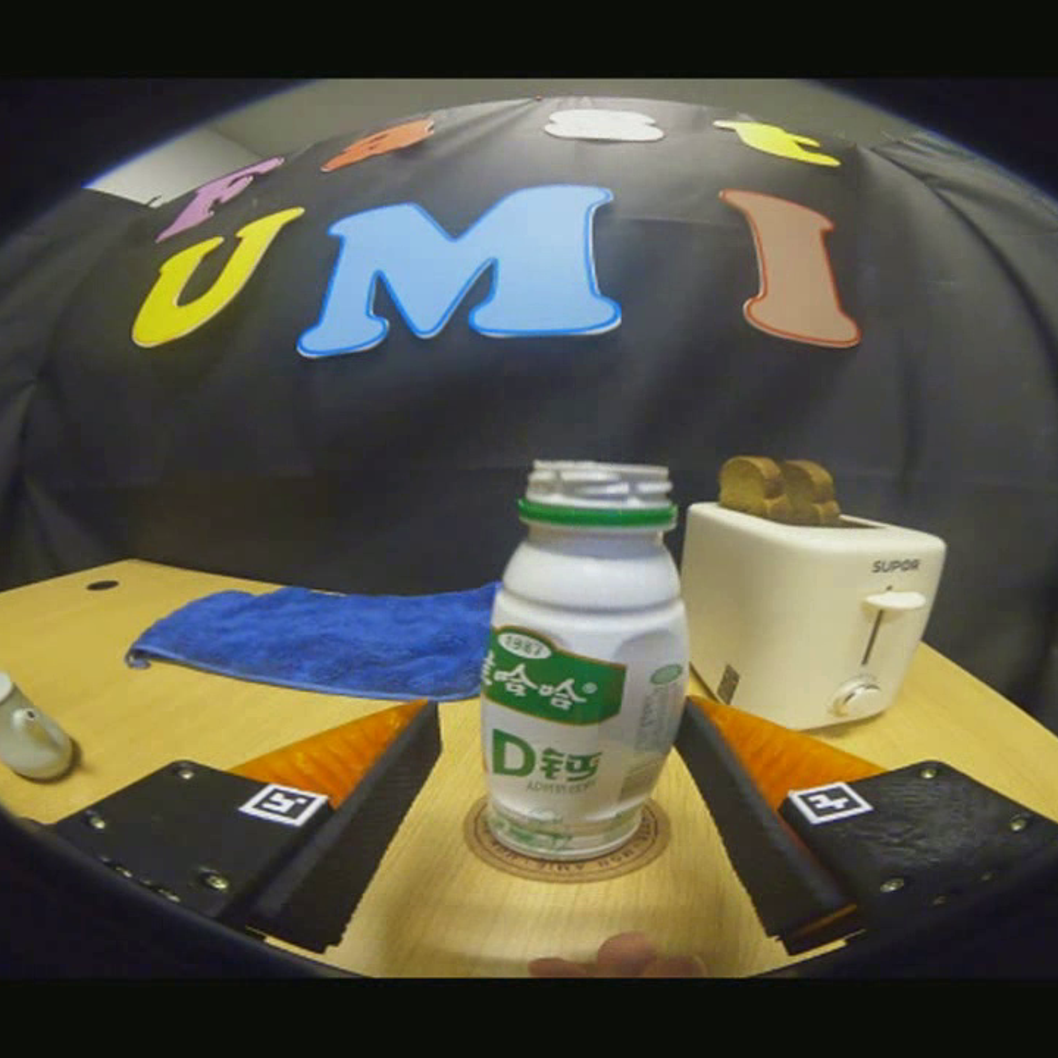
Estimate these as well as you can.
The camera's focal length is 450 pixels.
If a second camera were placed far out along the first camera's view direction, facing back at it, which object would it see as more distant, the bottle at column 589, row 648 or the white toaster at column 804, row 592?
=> the bottle
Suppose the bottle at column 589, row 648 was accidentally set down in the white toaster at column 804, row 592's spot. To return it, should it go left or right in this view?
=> left
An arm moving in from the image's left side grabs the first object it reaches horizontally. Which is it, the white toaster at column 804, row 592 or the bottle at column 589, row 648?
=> the bottle
